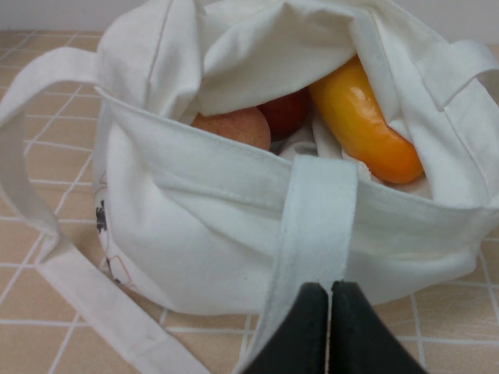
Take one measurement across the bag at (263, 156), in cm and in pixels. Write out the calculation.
Physical span: about 27.9 cm
Endpoints: (38, 256), (491, 56)
Span in the image = sqrt((491 - 38)^2 + (256 - 56)^2) = 495 px
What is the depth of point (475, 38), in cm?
53.8
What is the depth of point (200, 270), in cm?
20.4
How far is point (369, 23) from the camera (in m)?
0.268
